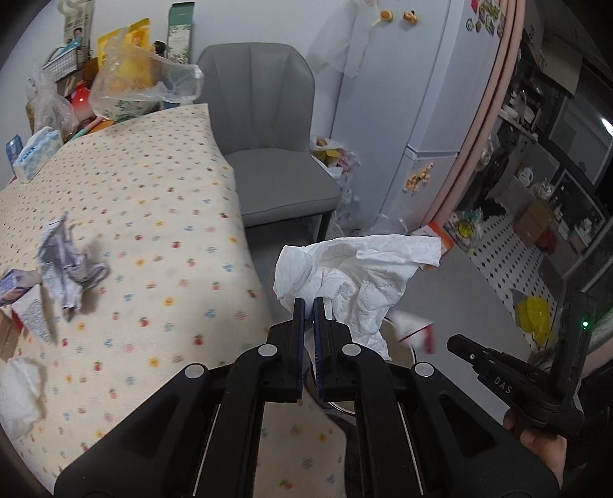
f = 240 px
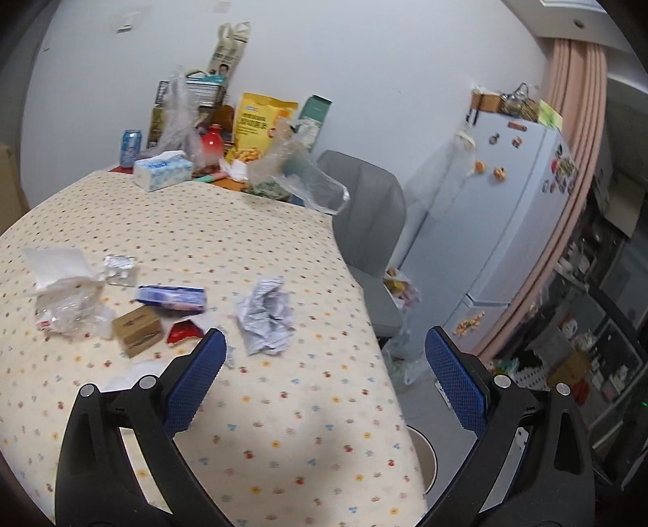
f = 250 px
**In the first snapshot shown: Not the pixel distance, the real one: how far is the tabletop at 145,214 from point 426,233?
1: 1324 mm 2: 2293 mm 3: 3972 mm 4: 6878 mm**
1: 1324 mm

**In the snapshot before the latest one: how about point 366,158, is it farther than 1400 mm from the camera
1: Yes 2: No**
2: No

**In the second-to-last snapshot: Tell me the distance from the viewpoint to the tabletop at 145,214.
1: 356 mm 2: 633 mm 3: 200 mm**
3: 200 mm

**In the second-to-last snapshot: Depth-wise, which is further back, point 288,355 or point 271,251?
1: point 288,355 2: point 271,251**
2: point 271,251

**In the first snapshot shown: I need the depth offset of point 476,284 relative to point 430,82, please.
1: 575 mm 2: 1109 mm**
1: 575 mm

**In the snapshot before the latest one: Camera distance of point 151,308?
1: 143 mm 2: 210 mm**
1: 143 mm

